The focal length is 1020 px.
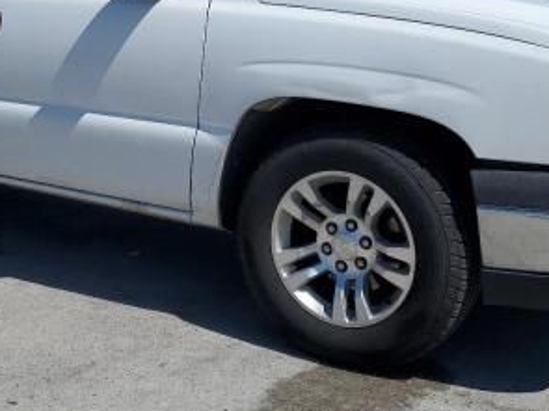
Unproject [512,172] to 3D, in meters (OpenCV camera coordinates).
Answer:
(0.76, -0.11, 3.36)

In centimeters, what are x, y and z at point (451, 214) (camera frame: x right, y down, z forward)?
(58, 3, 347)

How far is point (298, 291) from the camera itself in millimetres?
3776

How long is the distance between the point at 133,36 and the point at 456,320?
5.30 ft

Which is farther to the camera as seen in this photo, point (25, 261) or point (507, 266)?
point (25, 261)

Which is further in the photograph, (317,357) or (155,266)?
(155,266)

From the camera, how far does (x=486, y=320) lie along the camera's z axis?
4421 millimetres

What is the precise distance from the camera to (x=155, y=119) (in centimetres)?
396

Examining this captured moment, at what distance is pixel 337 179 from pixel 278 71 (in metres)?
0.44

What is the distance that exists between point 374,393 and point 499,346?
0.76 m

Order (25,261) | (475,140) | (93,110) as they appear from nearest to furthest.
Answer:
(475,140)
(93,110)
(25,261)

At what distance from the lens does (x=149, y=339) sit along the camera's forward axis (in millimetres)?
3974

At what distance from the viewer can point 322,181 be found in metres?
3.67

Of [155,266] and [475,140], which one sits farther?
[155,266]

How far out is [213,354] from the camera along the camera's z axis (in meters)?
3.85

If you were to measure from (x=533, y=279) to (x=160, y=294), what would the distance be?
1739mm

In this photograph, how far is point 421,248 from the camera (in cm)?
350

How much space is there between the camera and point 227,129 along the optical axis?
380 cm

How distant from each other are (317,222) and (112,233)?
80.3 inches

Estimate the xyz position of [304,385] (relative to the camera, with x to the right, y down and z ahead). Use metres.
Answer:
(0.10, 0.62, 3.60)

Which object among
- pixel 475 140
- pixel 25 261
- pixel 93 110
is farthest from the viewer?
pixel 25 261

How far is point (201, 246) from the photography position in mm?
5381

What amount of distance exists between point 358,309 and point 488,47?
103 centimetres
